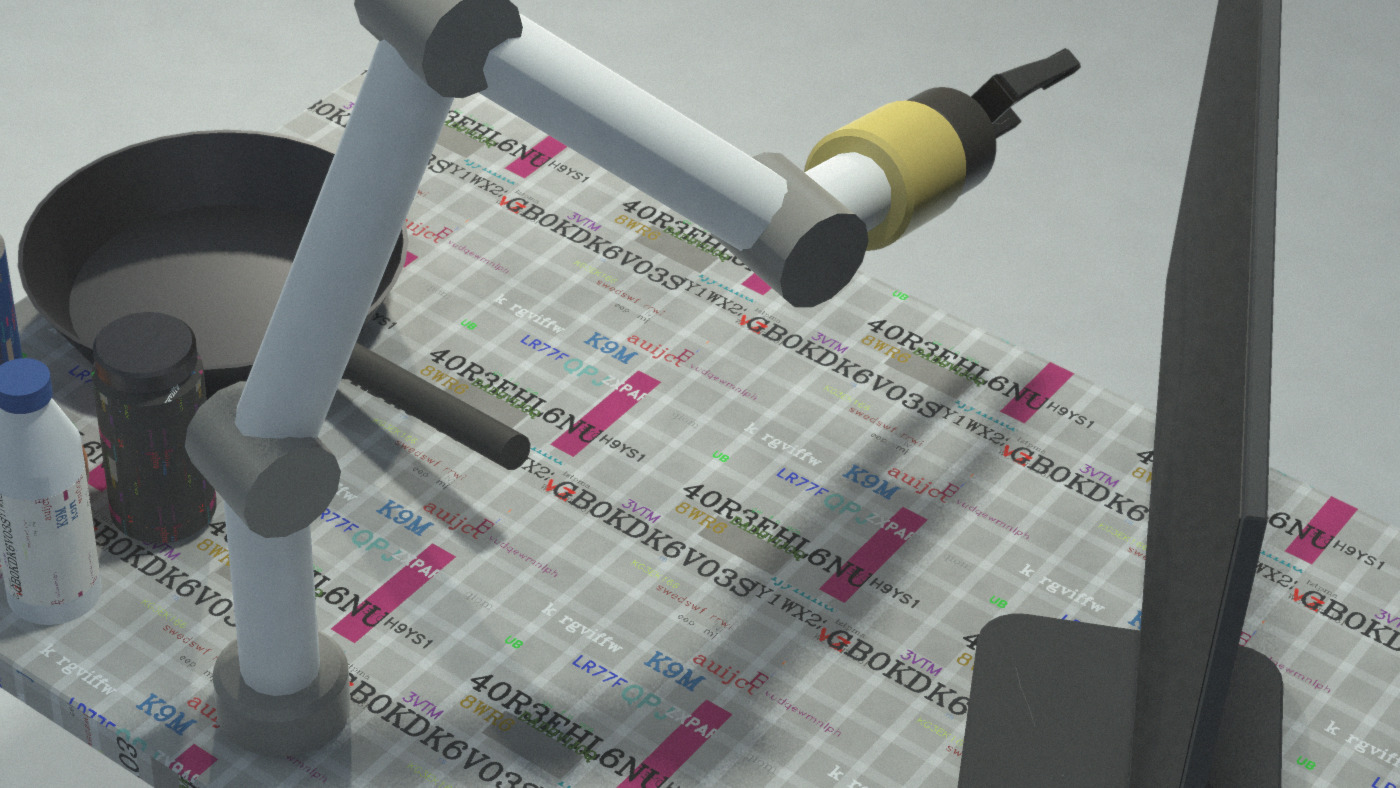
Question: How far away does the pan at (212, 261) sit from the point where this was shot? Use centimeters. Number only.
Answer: 183

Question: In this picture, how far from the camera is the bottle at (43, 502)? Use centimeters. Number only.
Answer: 153

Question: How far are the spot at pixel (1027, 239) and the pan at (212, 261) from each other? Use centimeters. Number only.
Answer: 130

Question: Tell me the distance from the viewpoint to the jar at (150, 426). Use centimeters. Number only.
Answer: 158

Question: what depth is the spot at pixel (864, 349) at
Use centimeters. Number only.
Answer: 180

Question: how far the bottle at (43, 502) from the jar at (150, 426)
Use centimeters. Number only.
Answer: 8

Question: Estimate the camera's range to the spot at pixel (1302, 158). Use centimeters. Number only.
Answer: 308

